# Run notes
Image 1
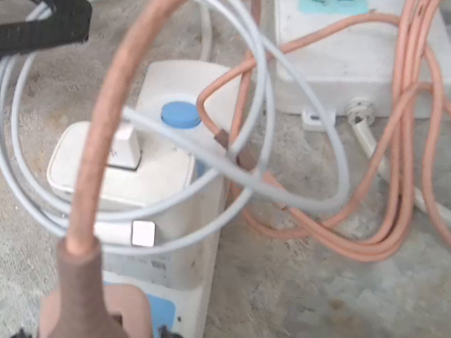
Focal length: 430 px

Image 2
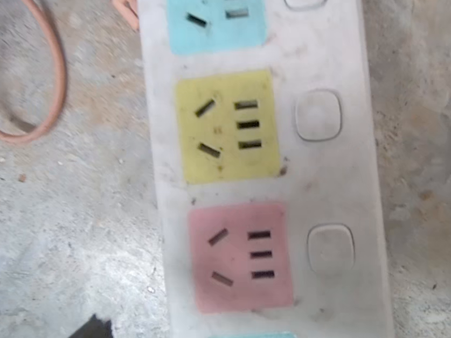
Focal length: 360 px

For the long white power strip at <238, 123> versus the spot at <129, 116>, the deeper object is the spot at <129, 116>.
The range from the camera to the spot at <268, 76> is 12 centimeters.
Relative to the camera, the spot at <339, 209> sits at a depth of 12 centimeters.
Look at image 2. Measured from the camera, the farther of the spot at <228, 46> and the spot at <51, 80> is the spot at <51, 80>.
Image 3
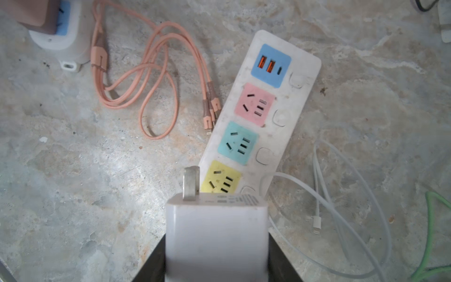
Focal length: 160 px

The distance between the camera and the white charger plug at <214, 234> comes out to 7 centimeters.
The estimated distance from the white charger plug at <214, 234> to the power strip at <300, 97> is 16 centimeters.
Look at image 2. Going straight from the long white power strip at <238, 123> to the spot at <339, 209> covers 4 centimeters.
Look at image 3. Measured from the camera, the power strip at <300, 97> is 17 centimeters away.
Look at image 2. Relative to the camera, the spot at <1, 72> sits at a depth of 18 centimeters.
